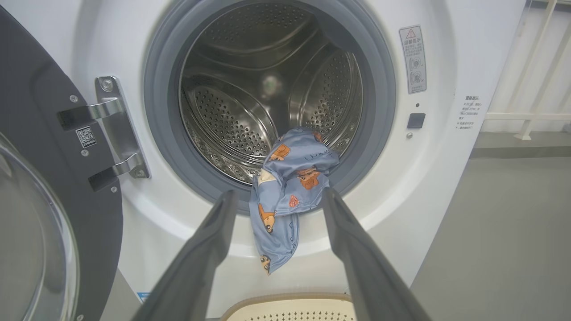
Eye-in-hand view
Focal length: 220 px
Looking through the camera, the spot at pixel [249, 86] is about 24 inches away.
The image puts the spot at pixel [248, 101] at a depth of 24 inches.
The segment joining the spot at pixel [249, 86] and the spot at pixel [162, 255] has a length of 18 inches.
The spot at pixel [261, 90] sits 24 inches from the camera.
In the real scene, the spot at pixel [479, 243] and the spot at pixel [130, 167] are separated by 39 inches, point to point.
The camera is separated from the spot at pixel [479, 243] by 28 inches.
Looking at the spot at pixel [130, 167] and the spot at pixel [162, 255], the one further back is the spot at pixel [162, 255].
